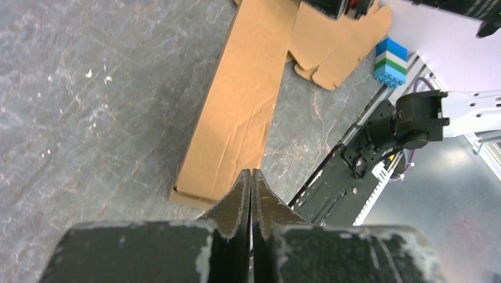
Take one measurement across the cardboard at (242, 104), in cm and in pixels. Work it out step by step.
Actual size ≈ 6.3 cm
Endpoints: (208, 92), (272, 115)
Apparent size = √((272 - 208)² + (115 - 92)²) = 68 px
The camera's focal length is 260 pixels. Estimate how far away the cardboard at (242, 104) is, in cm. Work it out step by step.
Distance from the camera = focal length · actual size / apparent size = 260 · 6.3 / 68 = 24.1 cm
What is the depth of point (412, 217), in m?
0.528
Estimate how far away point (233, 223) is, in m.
0.074
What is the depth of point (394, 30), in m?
0.668
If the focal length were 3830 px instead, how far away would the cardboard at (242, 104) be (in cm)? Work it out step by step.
Distance from the camera = focal length · actual size / apparent size = 3830 · 6.3 / 68 = 354.8 cm
